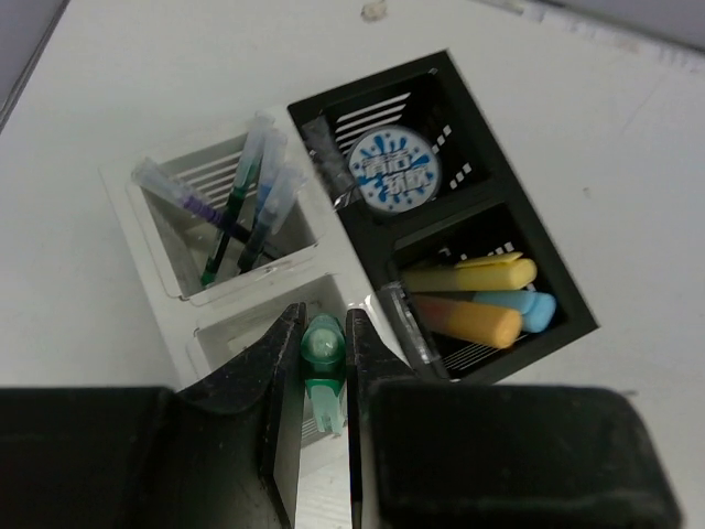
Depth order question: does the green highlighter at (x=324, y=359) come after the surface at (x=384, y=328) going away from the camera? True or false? false
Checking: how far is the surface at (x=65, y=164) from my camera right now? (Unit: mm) 358 mm.
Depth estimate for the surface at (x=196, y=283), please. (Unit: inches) It's 10.8 in away.
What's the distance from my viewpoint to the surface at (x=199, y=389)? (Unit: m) 0.078 m.
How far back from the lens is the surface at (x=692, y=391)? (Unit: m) 0.371 m.
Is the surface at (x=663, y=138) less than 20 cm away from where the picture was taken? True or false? false
